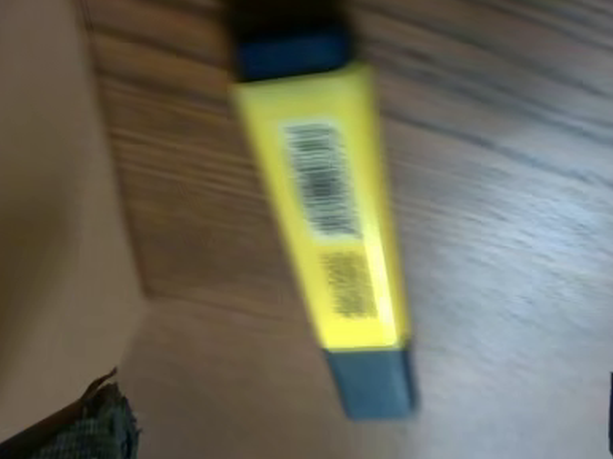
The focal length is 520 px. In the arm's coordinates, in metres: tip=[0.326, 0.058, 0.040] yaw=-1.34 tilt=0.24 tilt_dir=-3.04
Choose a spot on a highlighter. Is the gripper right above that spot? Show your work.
Highlighter: at (324, 243)
Spot straight below the gripper: (380, 277)
Offset right in the image: about -0.013 m
Offset up in the image: about 0.010 m
Image right, in the arm's axes = (cos(yaw), sin(yaw)) = (cos(-1.34), sin(-1.34)) = (0.229, -0.973)
Image up, in the arm's axes = (-sin(yaw), cos(yaw)) = (0.973, 0.229)
Move = offset right * image right + offset up * image up = -0.013 * (0.229, -0.973) + 0.010 * (0.973, 0.229) = (0.007, 0.015) m
Target = tip + move = (0.326, 0.058) + (0.007, 0.015) = (0.333, 0.073) m
Length of the move = sqrt(0.007^2 + 0.015^2) = 0.017 m
Lined up (within 0.02 m)? 0.017 < 0.02, so yes
